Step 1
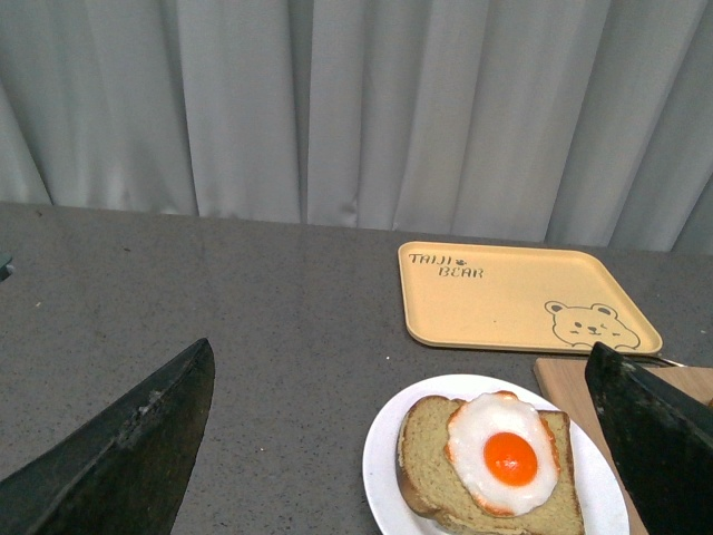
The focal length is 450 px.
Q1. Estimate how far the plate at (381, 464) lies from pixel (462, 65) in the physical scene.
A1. 50 centimetres

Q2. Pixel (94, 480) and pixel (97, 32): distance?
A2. 69 centimetres

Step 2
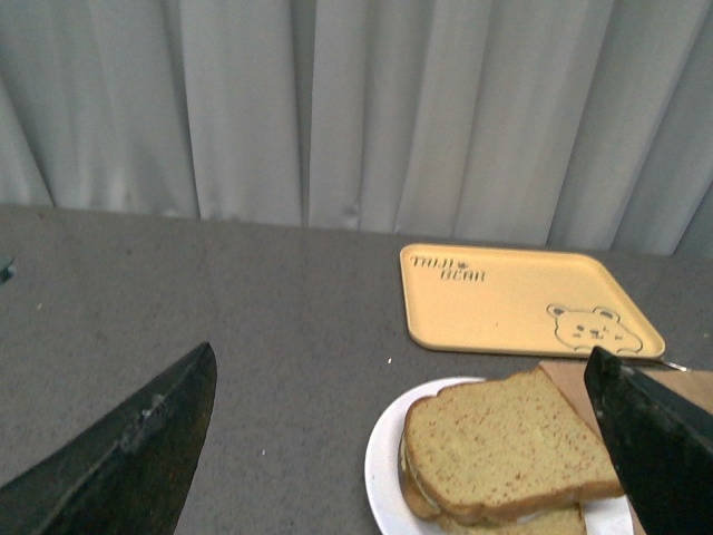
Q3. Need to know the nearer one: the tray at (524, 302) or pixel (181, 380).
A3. Pixel (181, 380)

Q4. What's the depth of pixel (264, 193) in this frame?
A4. 72 centimetres

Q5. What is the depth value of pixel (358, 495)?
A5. 36 centimetres

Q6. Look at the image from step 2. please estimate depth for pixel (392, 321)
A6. 56 centimetres

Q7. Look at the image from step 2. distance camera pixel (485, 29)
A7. 57 centimetres

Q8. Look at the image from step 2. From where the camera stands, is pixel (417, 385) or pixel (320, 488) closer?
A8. Pixel (320, 488)

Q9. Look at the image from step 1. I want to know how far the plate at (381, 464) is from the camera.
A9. 36 centimetres

